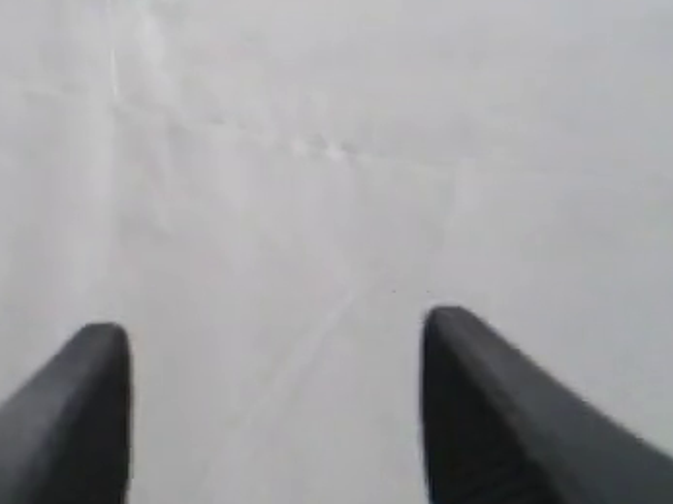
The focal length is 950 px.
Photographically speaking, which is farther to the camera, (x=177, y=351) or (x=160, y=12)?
(x=160, y=12)

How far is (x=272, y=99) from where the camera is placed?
0.861 meters

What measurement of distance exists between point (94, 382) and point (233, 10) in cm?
83.7

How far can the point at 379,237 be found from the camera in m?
0.811

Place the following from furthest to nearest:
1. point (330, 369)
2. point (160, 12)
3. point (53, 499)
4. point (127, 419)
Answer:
1. point (160, 12)
2. point (330, 369)
3. point (127, 419)
4. point (53, 499)

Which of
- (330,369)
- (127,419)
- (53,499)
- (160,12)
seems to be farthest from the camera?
(160,12)

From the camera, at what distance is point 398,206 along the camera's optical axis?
32.19 inches

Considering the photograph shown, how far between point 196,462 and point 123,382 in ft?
2.255

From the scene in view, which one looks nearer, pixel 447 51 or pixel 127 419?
pixel 127 419

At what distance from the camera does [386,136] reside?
83.7 cm

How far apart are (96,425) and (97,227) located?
0.770 metres

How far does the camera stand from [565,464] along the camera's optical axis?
0.083 metres

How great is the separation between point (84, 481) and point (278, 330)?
70.7 cm

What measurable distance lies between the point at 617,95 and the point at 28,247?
0.529 meters

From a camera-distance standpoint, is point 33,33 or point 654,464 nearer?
point 654,464

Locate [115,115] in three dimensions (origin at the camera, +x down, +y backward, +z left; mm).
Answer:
(-128, -875, 207)

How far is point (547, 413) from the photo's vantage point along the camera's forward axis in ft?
0.303

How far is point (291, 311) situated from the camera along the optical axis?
80.3 centimetres

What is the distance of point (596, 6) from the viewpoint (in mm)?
849

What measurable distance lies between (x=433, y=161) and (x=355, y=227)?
0.088 meters

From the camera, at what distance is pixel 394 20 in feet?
2.855

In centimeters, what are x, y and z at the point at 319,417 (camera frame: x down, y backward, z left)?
(13.1, -77.8, 1.5)

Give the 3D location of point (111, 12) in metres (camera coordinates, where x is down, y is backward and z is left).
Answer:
(-0.236, -0.911, 0.221)
